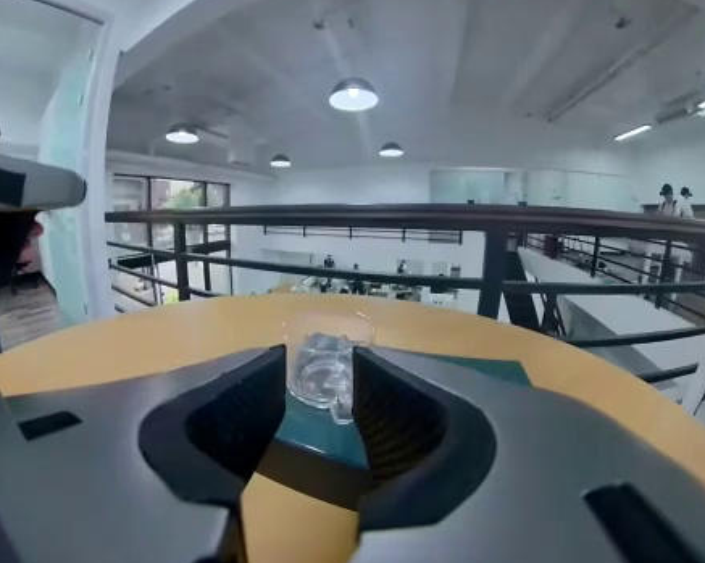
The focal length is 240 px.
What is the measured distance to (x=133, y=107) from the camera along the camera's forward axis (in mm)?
2618

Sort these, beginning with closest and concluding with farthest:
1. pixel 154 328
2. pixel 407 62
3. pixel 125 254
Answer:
1. pixel 154 328
2. pixel 407 62
3. pixel 125 254

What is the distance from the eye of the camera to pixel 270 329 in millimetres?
445

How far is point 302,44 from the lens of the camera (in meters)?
2.276

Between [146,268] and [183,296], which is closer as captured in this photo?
[183,296]

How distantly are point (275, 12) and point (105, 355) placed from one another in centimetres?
345.3

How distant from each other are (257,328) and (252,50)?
389.1 centimetres

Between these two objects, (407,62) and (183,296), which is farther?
(407,62)

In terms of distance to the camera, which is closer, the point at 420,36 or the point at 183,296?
the point at 183,296

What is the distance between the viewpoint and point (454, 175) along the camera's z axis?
563.8 cm

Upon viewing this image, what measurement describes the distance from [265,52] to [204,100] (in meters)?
1.898

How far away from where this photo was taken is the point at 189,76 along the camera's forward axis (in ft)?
8.071

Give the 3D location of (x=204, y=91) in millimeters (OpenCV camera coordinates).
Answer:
(-2600, -3305, 2987)

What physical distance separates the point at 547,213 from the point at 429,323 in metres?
0.475

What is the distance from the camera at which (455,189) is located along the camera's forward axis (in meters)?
5.708

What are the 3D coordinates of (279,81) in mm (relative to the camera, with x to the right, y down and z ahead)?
(-1173, -3366, 3140)

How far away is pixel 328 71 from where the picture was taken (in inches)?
117.96

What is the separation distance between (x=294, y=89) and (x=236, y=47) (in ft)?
4.870

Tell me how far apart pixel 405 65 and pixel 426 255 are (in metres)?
4.349

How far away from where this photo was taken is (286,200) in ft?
21.530

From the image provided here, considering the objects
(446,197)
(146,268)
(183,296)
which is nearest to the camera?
(183,296)

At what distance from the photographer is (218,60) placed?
7.495 ft

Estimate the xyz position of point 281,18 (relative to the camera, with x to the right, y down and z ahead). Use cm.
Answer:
(-74.7, -302.9, 174.8)
